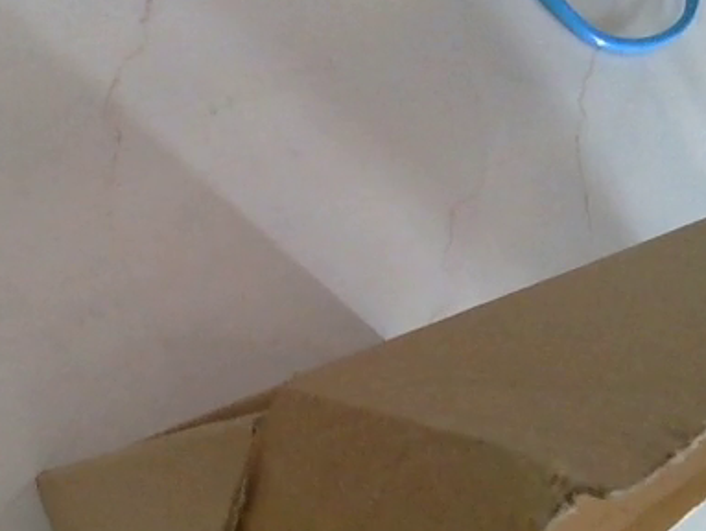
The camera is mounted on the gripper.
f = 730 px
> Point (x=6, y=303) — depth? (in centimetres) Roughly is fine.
22 cm
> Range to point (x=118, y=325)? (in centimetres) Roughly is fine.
24 cm
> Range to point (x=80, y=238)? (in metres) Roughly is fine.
0.24 m
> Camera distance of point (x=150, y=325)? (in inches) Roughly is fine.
10 in
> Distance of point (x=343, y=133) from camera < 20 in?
Yep
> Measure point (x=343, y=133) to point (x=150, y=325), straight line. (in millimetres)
130 mm
